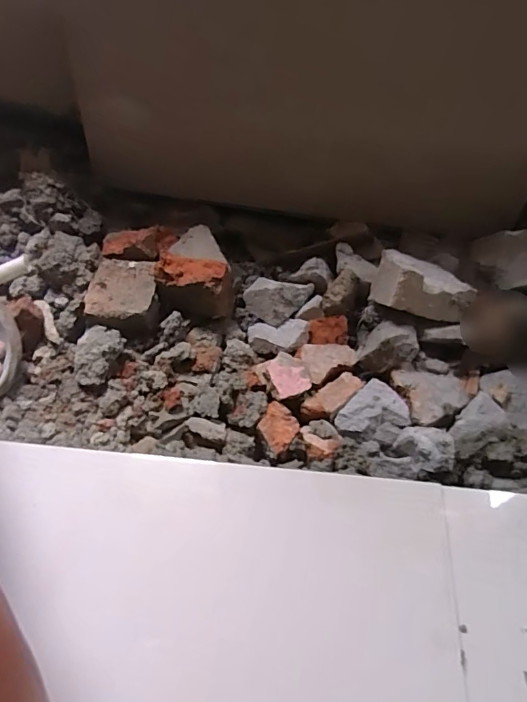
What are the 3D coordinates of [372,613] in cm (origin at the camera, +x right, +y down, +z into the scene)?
(8.7, 21.1, 37.4)

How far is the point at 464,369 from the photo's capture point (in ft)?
1.771

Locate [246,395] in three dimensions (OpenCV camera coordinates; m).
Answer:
(-0.018, 0.048, 0.507)

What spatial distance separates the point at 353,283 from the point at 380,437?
19.3 cm

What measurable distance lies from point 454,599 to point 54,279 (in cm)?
53.4

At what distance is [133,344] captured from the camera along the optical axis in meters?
0.557

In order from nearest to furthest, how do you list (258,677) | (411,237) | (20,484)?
(258,677) < (20,484) < (411,237)

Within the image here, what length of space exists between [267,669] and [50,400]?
1.126 ft

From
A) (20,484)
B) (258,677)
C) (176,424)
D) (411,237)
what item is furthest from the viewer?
(411,237)

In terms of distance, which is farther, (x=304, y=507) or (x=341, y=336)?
(x=341, y=336)

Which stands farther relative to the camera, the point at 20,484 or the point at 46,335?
the point at 46,335

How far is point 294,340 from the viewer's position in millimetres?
559

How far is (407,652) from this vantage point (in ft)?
1.163

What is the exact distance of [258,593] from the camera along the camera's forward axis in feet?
1.285

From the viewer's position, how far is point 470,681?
33.5 centimetres

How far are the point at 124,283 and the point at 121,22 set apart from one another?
0.370 meters

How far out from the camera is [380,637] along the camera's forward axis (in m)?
0.365

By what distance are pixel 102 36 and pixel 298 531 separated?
701 millimetres

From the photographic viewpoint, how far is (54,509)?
0.398 meters

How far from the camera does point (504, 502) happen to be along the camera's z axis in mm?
407

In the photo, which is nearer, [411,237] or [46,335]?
[46,335]

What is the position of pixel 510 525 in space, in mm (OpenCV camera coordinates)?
(212, 149, 397)

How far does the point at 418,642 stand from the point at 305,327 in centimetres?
34.2
